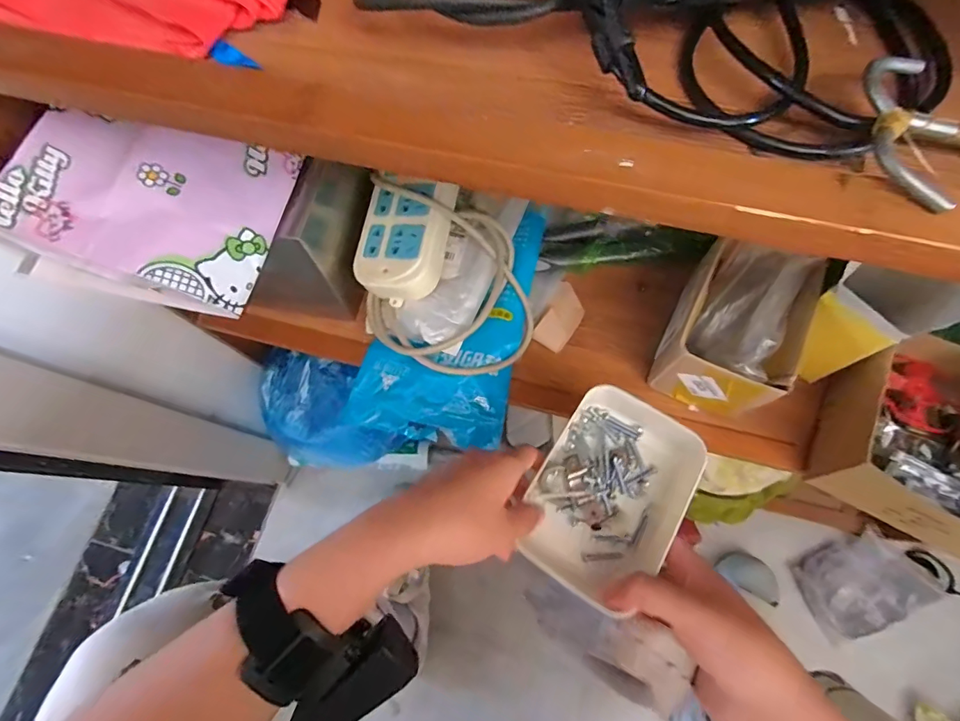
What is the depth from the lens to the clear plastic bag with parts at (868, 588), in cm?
62.9
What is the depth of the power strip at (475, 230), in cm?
41.8
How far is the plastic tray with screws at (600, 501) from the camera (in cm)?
31.7
